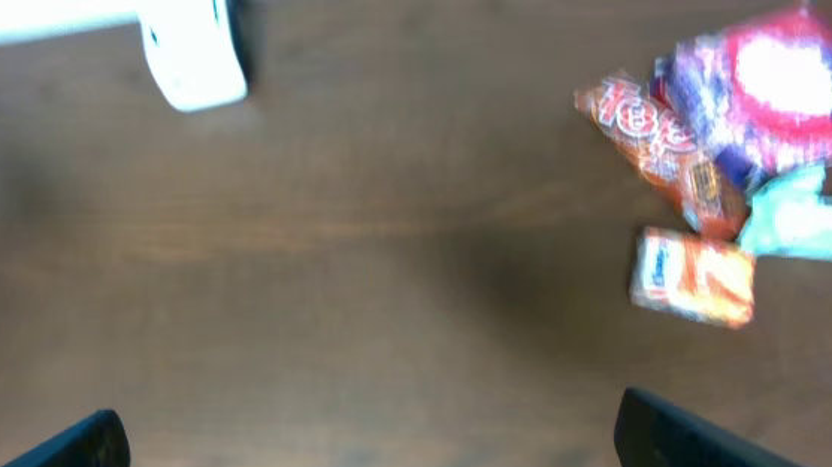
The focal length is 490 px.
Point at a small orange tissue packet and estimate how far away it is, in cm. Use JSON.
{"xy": [693, 281], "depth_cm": 34.5}
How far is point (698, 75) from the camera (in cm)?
38.4
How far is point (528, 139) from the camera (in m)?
0.449
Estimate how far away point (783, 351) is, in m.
0.344
